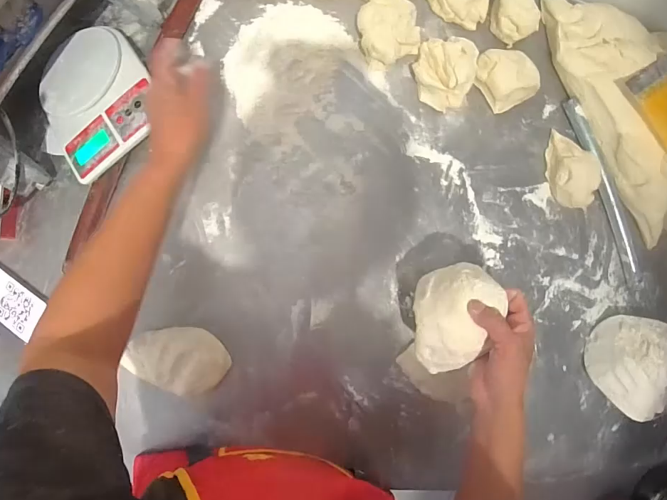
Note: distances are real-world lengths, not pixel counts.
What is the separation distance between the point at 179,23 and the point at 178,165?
0.901 ft

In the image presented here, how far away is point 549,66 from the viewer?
0.571 meters

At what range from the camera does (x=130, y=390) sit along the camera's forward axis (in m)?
0.515

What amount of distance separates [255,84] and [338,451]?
1.599 ft

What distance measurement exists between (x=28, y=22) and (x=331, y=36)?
0.398m

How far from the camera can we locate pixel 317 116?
537 millimetres

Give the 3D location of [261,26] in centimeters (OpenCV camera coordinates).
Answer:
(-8.8, -30.3, 53.1)

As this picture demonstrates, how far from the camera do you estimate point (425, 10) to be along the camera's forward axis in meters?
0.558

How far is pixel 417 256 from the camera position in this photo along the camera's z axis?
1.815ft

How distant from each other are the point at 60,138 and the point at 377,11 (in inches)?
17.54

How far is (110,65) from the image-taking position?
0.471 meters

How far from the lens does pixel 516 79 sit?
52.0 cm

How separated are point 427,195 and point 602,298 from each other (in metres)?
0.334

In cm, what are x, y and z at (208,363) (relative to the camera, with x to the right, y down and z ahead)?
(-14.7, 13.8, 49.9)

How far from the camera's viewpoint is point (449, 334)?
0.414 metres

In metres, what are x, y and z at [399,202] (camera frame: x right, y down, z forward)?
(0.084, -0.059, 0.548)

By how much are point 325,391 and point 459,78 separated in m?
0.430

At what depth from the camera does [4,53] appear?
39.0cm
